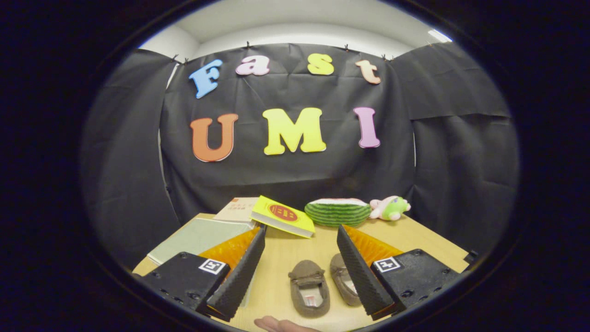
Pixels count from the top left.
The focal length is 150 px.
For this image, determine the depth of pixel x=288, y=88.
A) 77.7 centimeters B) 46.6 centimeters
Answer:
A
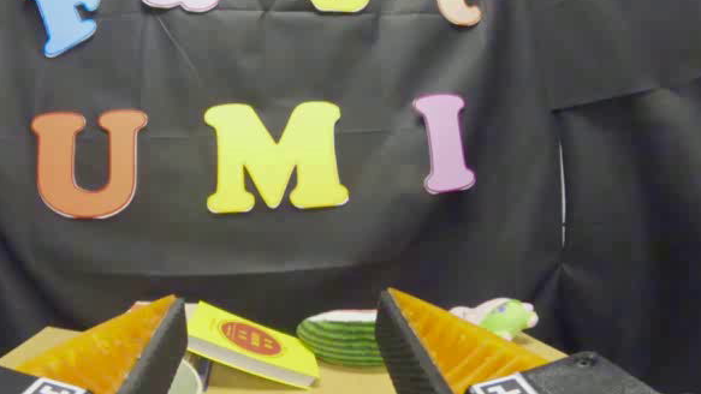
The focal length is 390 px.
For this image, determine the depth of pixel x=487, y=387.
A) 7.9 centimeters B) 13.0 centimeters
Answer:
A
